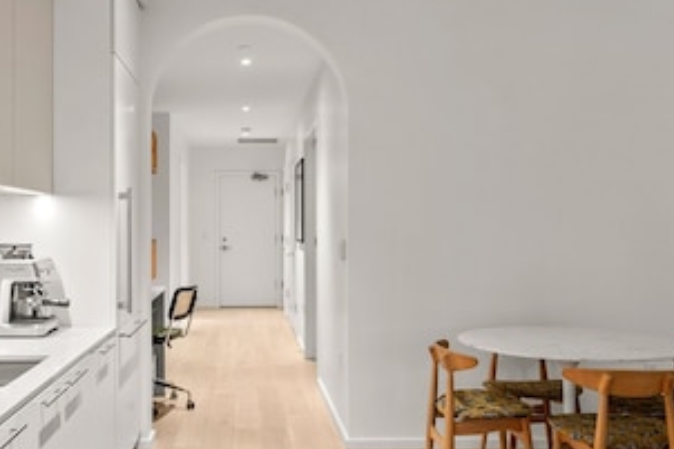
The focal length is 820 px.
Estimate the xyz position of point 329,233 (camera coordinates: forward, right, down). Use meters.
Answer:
(6.16, -0.07, 0.06)

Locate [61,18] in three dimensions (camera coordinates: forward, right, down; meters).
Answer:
(3.88, -1.36, -1.02)

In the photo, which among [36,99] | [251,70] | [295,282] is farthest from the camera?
[295,282]

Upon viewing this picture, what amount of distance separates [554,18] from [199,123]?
20.2 ft

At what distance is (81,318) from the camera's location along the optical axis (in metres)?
3.82

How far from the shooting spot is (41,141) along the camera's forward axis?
11.9 ft

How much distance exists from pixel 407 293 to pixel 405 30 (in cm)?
158

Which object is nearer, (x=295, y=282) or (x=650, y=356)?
(x=650, y=356)

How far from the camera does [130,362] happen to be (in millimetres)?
4304

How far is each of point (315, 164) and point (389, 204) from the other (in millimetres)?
2880

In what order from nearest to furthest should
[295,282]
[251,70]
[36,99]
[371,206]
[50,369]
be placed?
[50,369] → [36,99] → [371,206] → [251,70] → [295,282]

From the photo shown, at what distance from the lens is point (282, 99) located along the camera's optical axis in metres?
8.57

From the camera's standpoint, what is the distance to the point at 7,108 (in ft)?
10.1

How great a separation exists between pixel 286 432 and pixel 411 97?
226 cm

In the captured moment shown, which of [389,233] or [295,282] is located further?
[295,282]

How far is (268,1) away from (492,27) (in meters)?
1.36

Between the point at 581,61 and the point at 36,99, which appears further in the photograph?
the point at 581,61

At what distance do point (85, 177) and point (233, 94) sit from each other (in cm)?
450

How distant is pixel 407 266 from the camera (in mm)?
4966

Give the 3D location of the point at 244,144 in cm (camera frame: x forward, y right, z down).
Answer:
(1313, -152, -131)

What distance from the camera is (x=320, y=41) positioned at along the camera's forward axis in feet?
16.1

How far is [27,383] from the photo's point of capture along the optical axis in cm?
239

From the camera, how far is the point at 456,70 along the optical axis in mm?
5001
